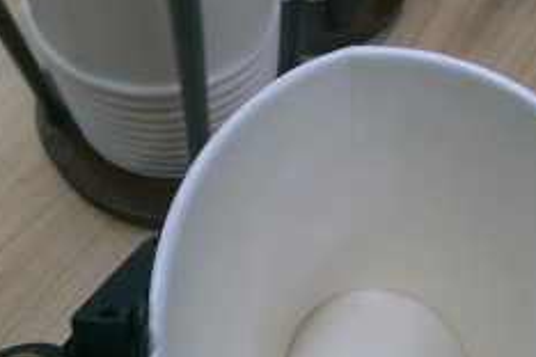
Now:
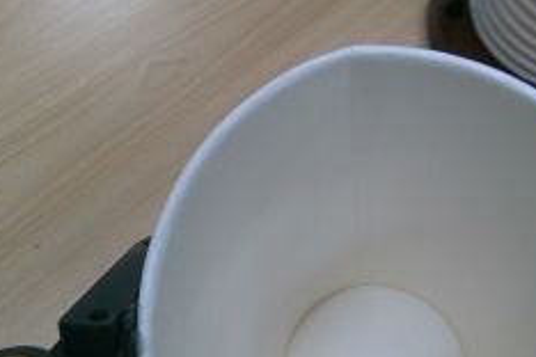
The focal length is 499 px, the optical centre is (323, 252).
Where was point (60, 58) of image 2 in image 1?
out of view
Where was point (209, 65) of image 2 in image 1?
out of view
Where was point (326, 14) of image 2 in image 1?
out of view
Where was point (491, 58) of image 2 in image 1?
[101, 159]
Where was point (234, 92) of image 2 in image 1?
out of view
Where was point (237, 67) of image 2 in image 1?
out of view
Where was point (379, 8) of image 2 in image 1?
out of view
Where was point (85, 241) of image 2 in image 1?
out of view
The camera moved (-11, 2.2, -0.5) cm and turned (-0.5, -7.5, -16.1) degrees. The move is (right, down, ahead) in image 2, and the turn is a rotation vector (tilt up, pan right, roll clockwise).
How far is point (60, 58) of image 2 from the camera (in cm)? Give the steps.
In image 1: out of view, so can't triangulate
Estimated depth ≈ 19.0 cm
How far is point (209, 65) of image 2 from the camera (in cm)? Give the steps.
In image 1: out of view, so can't triangulate
Estimated depth ≈ 19.5 cm
